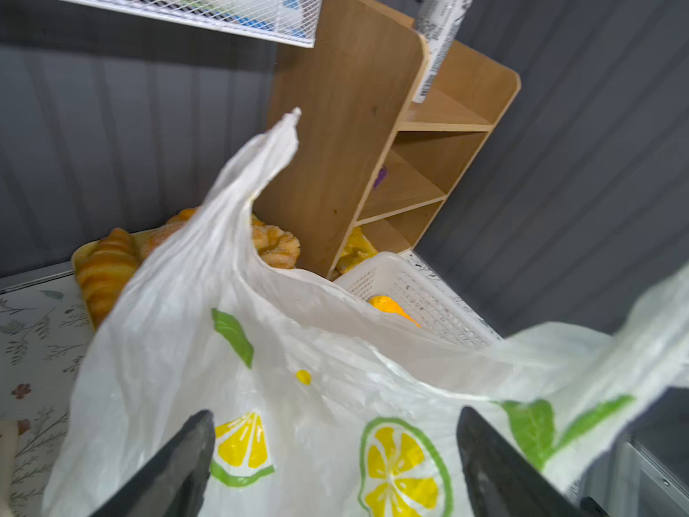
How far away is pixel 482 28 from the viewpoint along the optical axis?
574mm

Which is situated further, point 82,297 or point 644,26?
point 644,26

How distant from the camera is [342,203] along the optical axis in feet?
1.458

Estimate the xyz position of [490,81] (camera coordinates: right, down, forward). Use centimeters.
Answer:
(26.6, -30.3, 54.0)

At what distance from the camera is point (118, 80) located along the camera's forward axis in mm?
353

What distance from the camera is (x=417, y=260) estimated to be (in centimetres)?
73.5

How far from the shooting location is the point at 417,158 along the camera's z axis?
0.677m

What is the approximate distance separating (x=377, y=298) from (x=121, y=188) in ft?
1.494

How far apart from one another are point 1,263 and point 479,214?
852mm

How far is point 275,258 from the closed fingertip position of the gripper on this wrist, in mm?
373

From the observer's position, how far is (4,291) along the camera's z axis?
383 mm

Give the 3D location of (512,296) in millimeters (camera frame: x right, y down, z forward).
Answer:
(382, 81, 677)

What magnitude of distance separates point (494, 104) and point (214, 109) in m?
0.494

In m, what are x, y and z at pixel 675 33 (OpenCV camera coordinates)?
(0.464, -0.295, 0.424)

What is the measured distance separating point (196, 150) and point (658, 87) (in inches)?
28.34

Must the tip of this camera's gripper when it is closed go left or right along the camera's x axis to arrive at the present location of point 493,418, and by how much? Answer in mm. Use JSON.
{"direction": "right", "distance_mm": 77}

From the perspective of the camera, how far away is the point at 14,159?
33.5 centimetres

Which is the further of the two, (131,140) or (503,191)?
(503,191)

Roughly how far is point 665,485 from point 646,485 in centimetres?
4.8

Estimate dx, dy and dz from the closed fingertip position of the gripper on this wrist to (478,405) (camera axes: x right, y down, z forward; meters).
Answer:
(0.073, 0.020, 0.058)

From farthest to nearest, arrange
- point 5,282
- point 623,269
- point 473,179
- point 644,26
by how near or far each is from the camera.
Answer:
point 473,179 → point 623,269 → point 644,26 → point 5,282

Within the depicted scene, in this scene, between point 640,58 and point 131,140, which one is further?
point 640,58

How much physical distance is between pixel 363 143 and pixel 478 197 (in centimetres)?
39.0

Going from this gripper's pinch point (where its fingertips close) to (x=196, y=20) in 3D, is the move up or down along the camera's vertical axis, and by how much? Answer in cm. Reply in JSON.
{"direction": "up", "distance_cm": 25.5}

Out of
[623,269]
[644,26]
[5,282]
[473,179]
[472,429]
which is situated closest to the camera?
[472,429]

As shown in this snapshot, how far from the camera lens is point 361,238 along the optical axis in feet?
2.135

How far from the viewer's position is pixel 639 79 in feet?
1.500
